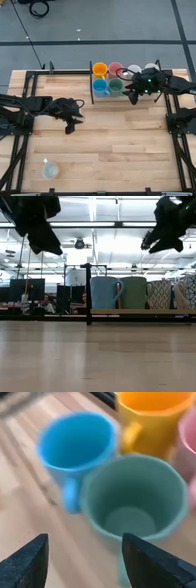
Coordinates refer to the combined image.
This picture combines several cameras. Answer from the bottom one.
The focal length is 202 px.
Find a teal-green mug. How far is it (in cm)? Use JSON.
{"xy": [133, 498], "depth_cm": 23.9}
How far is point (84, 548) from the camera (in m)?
0.310
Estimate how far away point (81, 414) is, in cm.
23.9
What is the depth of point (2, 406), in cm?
54.0
